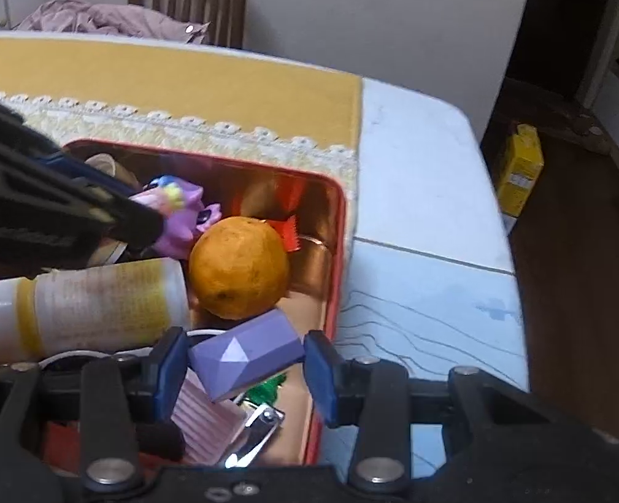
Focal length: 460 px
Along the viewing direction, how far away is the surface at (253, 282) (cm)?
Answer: 22 cm, roughly.
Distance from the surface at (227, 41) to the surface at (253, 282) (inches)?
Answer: Approximately 38 in.
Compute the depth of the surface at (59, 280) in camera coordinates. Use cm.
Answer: The depth is 20 cm.
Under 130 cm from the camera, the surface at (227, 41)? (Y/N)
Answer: Y
